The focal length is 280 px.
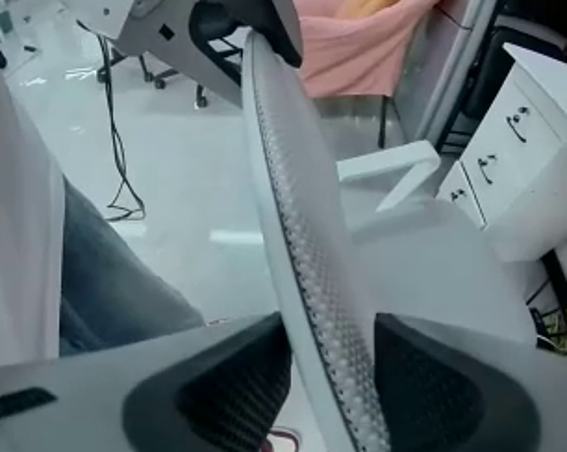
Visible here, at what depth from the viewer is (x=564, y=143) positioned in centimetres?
43.3

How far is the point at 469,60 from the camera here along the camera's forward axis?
819mm

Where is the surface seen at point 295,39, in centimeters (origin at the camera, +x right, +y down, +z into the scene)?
(0.5, -14.1, 18.5)

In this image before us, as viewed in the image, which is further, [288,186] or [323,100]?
[323,100]

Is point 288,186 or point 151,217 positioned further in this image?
point 151,217

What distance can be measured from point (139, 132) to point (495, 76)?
1.717 metres

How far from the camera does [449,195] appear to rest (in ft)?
3.285

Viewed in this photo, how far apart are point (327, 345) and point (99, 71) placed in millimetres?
2313

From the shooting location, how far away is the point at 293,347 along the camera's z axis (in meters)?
0.106

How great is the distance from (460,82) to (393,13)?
0.409 metres

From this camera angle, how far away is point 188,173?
126.2 centimetres

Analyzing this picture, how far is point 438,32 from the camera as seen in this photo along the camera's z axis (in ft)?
2.909

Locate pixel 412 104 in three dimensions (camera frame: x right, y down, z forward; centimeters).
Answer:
(64.0, -60.5, 121.8)

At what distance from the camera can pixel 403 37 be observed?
2.827ft

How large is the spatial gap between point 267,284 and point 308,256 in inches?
35.89

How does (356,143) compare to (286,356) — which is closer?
(286,356)

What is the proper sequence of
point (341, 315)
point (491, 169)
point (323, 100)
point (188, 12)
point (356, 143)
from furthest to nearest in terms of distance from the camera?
point (323, 100)
point (356, 143)
point (491, 169)
point (188, 12)
point (341, 315)

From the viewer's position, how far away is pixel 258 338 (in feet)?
0.310

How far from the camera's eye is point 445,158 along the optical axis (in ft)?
4.182

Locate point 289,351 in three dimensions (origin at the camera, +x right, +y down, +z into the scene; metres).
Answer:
(0.002, 0.050, 0.110)

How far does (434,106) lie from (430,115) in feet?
0.175

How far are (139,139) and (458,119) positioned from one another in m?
1.566

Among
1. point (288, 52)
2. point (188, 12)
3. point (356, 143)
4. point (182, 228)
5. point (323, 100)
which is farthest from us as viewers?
point (323, 100)
